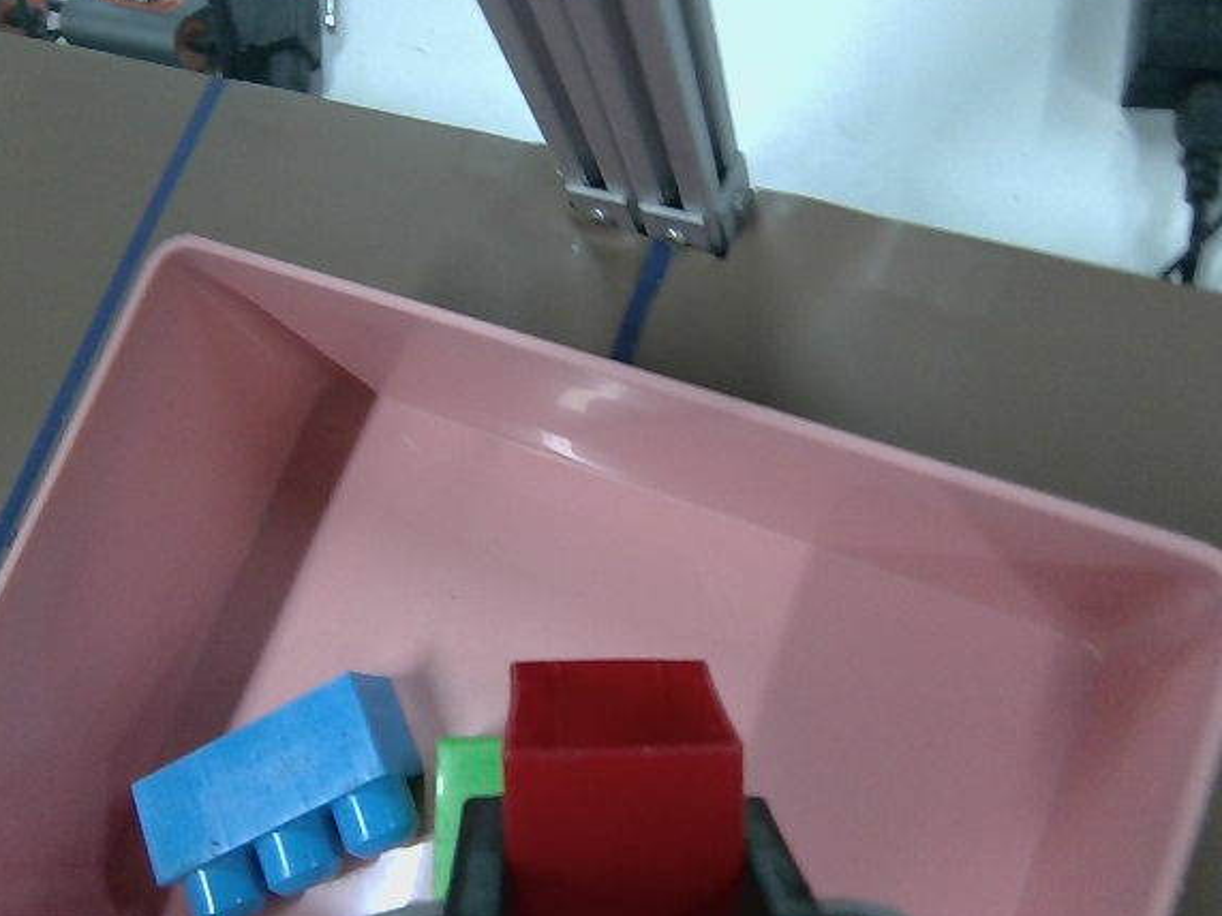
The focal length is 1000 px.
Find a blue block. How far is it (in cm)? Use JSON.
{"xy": [253, 814], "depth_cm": 34.1}
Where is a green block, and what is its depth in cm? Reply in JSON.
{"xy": [467, 760], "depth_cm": 31.9}
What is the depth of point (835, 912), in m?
0.119
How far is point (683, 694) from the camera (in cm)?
14.8
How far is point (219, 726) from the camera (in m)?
0.389
